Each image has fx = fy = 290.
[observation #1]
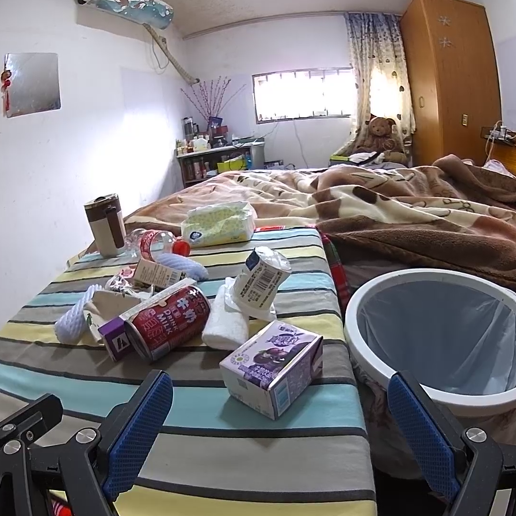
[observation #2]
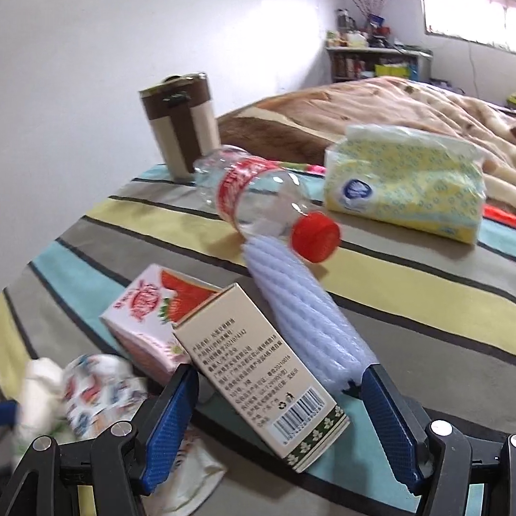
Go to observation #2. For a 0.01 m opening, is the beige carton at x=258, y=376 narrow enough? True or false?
false
